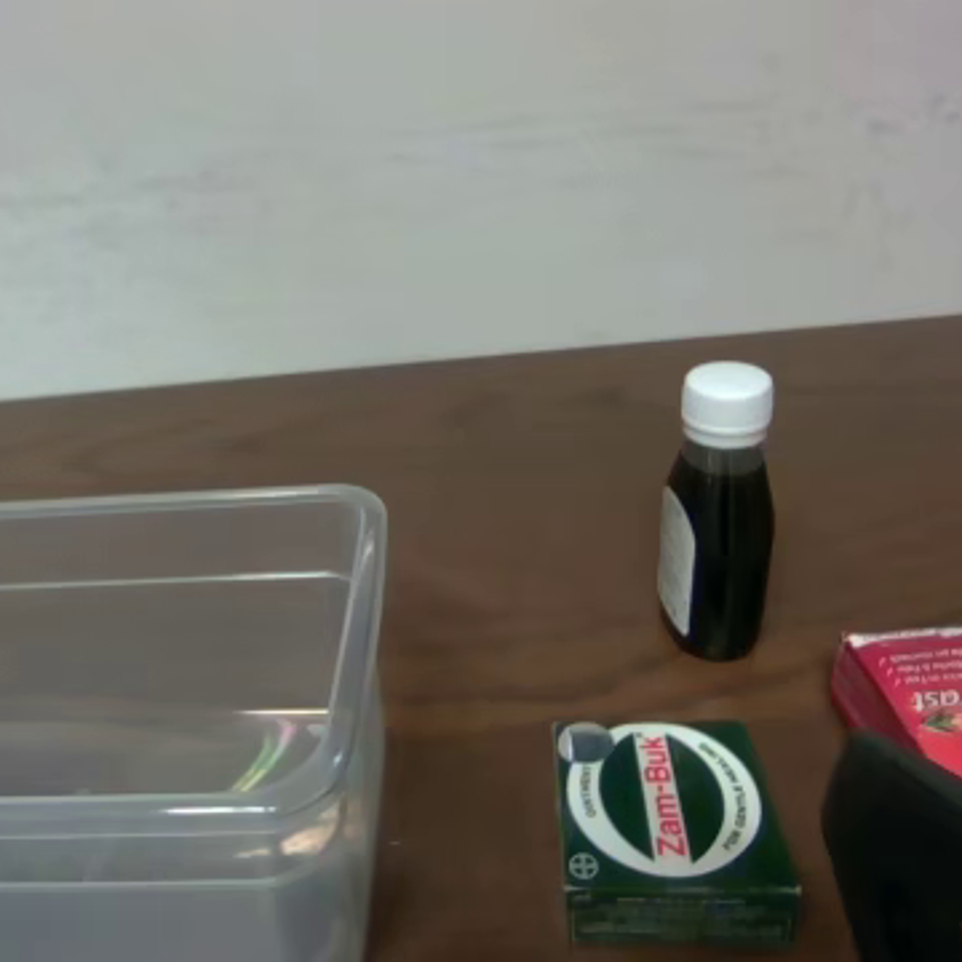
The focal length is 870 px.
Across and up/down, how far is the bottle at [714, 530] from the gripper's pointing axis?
Aligning the claw with the bottle at [714, 530] in gripper coordinates takes 11.3 cm to the right and 7.5 cm down.
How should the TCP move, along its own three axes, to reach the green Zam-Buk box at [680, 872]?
The fingertips need to go 7.8 cm to the right, 12.6 cm down and 10.0 cm forward.
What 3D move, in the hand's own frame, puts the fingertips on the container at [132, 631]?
In the gripper frame, the offset from the fingertips to the container at [132, 631] is 10.2 cm to the left, 12.1 cm down and 20.5 cm forward.
